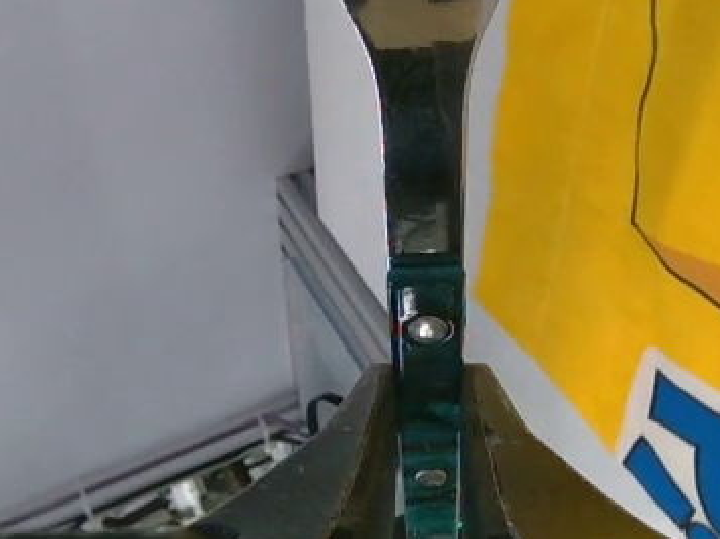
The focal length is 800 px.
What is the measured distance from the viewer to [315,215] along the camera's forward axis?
594 mm

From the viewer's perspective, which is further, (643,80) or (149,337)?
(149,337)

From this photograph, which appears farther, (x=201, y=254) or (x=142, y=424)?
(x=142, y=424)

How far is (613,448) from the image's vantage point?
298 millimetres

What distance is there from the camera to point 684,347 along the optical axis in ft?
0.782

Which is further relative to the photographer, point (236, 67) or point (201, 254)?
point (201, 254)

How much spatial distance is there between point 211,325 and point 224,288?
43 mm

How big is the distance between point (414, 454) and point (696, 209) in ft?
0.406

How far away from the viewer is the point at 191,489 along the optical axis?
0.770 metres

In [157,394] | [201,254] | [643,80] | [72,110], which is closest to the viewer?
[643,80]

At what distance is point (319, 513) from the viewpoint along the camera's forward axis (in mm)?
80

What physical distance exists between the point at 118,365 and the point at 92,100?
258mm

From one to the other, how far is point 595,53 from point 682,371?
10.4 cm

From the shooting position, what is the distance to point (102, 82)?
0.516 meters

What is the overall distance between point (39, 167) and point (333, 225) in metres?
0.193

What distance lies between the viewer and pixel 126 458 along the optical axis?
30.82 inches

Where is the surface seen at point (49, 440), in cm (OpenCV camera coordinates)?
(-26.4, 14.7, 71.6)

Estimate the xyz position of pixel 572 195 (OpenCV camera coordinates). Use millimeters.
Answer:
(73, -25, 266)

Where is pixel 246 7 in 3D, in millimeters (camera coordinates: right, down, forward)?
(-72, -169, 521)

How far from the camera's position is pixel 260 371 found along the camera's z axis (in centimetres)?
78.8

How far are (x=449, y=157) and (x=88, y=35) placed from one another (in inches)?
17.06

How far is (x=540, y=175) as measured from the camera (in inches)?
11.08

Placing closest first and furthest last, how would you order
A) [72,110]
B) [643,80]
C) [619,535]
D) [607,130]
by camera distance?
1. [619,535]
2. [643,80]
3. [607,130]
4. [72,110]
